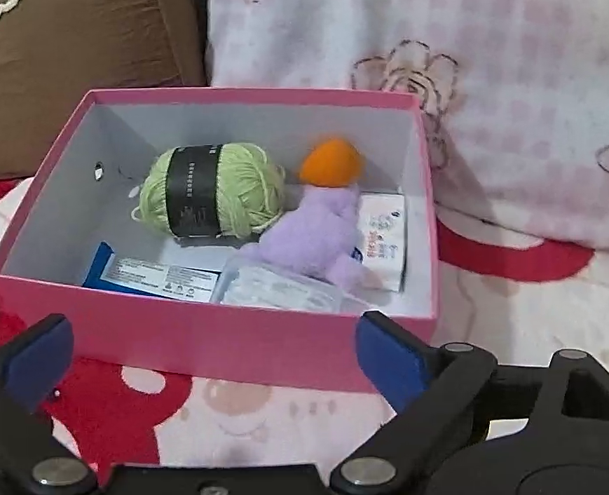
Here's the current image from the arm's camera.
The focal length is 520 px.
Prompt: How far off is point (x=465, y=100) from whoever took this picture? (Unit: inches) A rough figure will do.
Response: 16 in

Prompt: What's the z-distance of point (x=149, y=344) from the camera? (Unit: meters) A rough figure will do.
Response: 0.34 m

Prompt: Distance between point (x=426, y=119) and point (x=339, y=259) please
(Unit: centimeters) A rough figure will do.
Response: 14 cm

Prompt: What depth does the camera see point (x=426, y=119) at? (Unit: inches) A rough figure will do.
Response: 17 in

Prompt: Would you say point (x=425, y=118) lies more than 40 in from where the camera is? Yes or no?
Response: No

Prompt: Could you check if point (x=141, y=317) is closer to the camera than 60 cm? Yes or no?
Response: Yes

